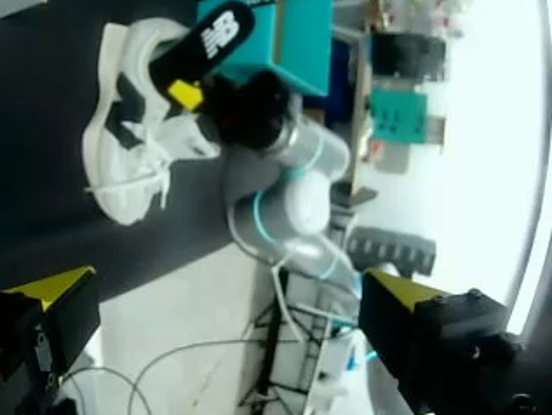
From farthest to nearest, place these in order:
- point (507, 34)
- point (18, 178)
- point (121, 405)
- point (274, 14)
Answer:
point (507, 34)
point (121, 405)
point (274, 14)
point (18, 178)

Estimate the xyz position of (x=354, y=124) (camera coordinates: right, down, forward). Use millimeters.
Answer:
(606, -613, 2717)

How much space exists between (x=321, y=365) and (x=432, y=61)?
278.7 centimetres

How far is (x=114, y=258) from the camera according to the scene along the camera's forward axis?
1.769ft

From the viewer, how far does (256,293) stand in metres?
3.254

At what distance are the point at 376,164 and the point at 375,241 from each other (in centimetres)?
69.1

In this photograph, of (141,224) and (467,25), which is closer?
(141,224)

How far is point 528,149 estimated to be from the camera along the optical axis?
273.4cm

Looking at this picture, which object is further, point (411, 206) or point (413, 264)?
point (411, 206)

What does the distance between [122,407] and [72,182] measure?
1.891 metres

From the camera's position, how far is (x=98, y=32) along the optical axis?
40.6cm

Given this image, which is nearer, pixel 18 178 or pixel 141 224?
pixel 18 178

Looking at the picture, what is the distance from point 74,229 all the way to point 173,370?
2.088 metres

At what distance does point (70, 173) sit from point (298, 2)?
78.0cm

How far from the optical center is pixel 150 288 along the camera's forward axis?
71.87 inches

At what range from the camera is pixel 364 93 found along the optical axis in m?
2.585

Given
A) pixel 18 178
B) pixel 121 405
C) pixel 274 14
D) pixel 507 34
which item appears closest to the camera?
pixel 18 178

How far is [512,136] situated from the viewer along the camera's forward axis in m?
2.764

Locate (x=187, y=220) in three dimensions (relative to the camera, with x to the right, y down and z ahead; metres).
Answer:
(-0.174, 0.028, 0.715)

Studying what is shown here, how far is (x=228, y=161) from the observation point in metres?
0.826

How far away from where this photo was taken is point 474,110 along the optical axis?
2827 mm

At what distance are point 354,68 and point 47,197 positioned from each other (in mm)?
2778

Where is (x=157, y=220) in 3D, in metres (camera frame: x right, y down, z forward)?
(-0.206, 0.027, 0.625)
